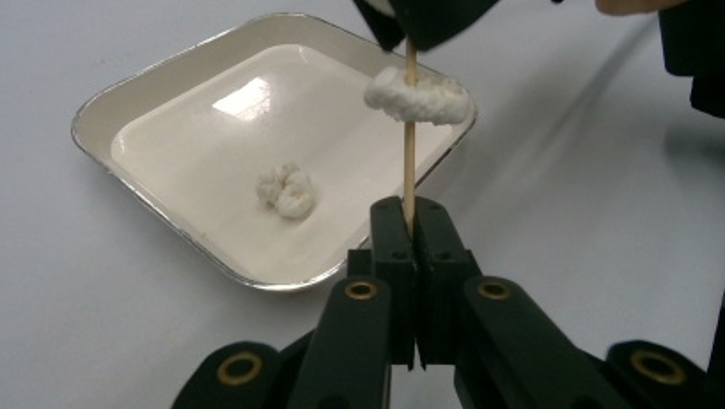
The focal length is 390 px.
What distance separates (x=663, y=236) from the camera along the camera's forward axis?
172mm

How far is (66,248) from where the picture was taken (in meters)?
0.153

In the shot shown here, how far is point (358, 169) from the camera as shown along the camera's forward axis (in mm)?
185

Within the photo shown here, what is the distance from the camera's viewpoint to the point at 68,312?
0.452ft

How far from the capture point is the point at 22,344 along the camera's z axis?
0.130m

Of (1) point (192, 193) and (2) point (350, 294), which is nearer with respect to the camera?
(2) point (350, 294)

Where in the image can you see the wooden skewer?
(410,163)

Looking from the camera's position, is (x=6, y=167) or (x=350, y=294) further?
(x=6, y=167)

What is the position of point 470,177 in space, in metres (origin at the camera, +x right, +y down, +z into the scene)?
(0.053, -0.013, 0.188)

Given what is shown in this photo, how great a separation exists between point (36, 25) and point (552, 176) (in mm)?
328

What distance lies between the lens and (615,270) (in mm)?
160

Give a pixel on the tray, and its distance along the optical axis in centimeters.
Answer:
(201, 188), 17.3 centimeters

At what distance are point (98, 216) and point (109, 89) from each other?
0.213ft

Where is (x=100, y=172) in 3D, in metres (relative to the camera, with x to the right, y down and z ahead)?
(-0.122, -0.015, 0.179)

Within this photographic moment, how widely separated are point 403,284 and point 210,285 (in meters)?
0.098

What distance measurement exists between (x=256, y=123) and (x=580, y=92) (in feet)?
0.644

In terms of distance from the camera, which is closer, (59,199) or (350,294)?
(350,294)

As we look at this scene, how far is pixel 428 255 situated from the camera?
3.00 inches

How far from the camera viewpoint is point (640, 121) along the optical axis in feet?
0.731
